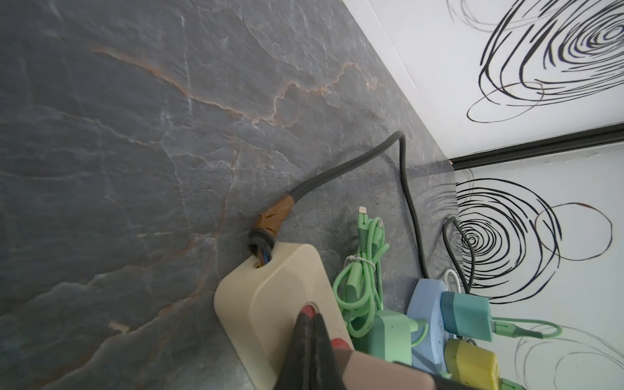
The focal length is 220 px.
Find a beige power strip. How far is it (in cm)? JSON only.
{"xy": [261, 295], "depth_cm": 8.4}
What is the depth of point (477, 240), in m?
0.610
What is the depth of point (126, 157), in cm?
8.1
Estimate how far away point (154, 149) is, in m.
0.088
